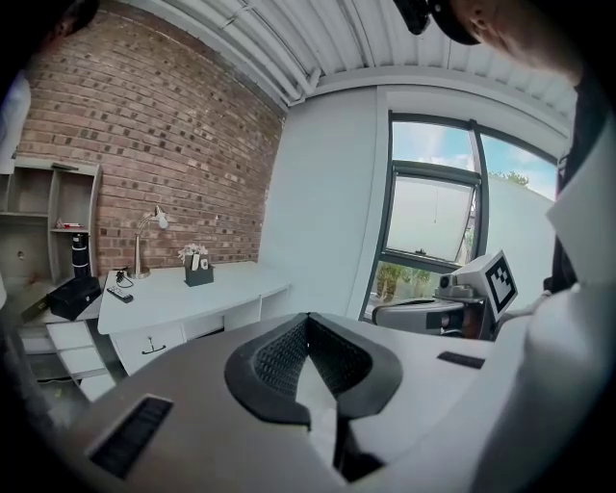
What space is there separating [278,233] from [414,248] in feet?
4.202

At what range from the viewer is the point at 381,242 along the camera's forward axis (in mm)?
1171

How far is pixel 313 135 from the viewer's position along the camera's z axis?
1256 millimetres

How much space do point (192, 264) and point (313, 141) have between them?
145.1 centimetres

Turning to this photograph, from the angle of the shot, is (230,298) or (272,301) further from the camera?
(272,301)

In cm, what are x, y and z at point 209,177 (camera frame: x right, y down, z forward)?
(-73.8, -51.2, 94.1)

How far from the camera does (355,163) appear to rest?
1.059 meters

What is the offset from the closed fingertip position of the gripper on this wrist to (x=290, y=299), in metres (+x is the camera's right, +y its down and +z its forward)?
(-0.158, 0.487, 1.244)

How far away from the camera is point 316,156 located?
1238 millimetres

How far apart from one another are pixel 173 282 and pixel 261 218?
103.3 centimetres

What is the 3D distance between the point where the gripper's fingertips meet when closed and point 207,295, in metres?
0.786

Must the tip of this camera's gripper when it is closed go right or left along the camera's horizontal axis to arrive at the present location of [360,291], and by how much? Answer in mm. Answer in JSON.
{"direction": "right", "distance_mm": 408}

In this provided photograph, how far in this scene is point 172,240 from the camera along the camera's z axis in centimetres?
80.5

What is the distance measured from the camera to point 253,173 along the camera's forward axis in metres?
1.293

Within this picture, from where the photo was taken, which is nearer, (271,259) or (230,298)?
(230,298)

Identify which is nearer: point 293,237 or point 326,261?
point 326,261

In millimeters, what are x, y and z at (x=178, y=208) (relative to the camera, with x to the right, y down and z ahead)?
(-877, -248, 802)

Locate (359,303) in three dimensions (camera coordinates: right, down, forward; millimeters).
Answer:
(417, 462, 1043)

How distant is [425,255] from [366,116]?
4.438ft

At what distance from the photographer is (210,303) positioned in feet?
1.948

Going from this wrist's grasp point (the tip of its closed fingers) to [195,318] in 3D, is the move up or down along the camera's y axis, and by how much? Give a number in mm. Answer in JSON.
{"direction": "down", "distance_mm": 256}

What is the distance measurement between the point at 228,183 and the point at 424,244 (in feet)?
5.807

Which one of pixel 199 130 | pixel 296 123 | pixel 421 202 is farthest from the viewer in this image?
pixel 296 123

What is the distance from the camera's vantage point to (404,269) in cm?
118.6

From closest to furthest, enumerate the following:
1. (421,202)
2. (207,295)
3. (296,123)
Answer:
(207,295), (421,202), (296,123)

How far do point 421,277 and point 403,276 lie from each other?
6.39 inches

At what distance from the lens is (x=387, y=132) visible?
3.016 feet
